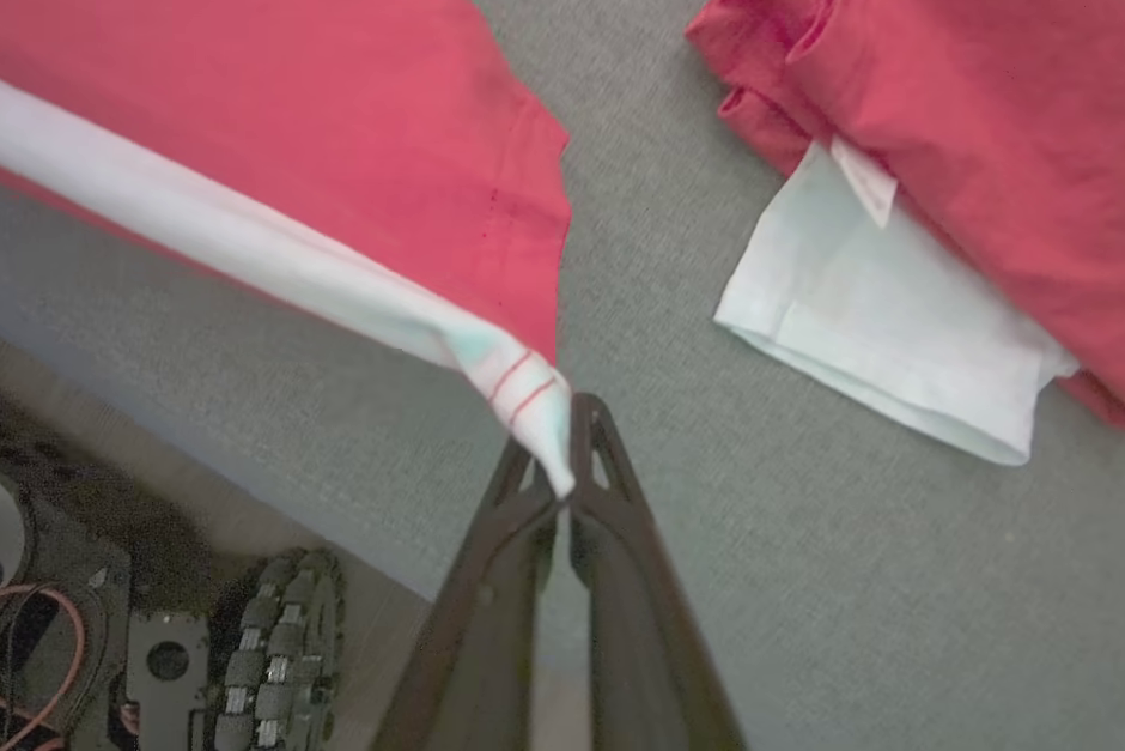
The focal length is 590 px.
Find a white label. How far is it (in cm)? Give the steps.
Location: (871, 183)
Opposite edges: (836, 137), (891, 209)
Size in pixels = √((891 - 836)² + (209 - 137)²) = 91 px
True size ≈ 3.0 cm
Depth = focal length × true size / size in pixels = 590 × 3.0 / 91 = 19.5 cm
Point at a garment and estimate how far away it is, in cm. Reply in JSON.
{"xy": [924, 24], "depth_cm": 19.1}
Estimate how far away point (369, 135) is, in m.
0.166
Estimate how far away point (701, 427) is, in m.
0.217
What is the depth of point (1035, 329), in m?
0.220
